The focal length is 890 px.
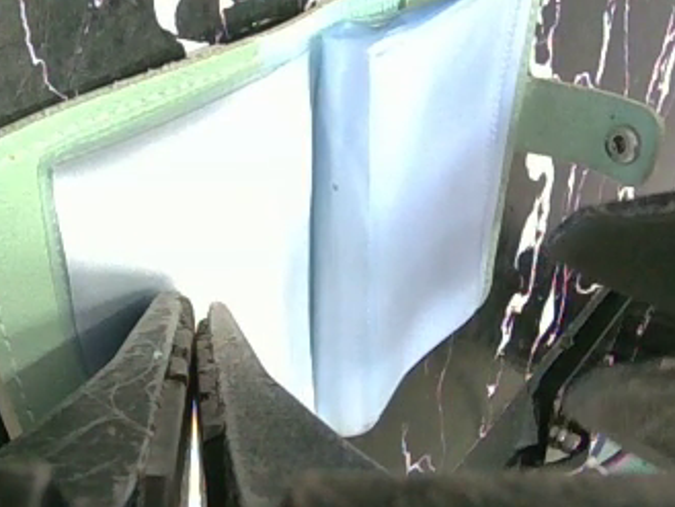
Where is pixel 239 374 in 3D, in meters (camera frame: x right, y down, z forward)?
(-0.012, 0.014, 0.107)

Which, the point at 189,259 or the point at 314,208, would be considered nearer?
the point at 189,259

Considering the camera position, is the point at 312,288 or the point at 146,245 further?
the point at 312,288

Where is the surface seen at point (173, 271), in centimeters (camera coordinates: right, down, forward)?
(-2.8, 0.3, 14.6)

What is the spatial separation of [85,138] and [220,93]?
0.030 m

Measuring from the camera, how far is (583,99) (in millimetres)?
236

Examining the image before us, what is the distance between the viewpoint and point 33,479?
0.121ft

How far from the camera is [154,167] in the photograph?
0.443 feet

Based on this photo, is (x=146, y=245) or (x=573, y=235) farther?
(x=573, y=235)

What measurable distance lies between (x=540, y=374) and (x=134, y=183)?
0.277 metres

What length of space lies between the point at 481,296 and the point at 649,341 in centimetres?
18.5

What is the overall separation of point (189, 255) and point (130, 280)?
1.4cm

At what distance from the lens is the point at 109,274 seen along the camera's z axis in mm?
133

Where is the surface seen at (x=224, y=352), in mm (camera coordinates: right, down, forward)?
(-15, 13, 115)

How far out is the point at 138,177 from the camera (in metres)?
0.133

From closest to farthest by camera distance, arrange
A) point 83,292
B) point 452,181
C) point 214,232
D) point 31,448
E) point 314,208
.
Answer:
point 31,448 → point 83,292 → point 214,232 → point 314,208 → point 452,181

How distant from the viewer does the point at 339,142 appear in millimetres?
171

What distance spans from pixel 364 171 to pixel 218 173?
3.6 centimetres

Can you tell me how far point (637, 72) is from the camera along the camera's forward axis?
0.353 meters

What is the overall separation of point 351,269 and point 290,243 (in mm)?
17

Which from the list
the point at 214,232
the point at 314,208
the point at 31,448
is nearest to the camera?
the point at 31,448

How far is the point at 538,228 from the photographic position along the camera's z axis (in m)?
0.312

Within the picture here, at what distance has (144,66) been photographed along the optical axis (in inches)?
5.06
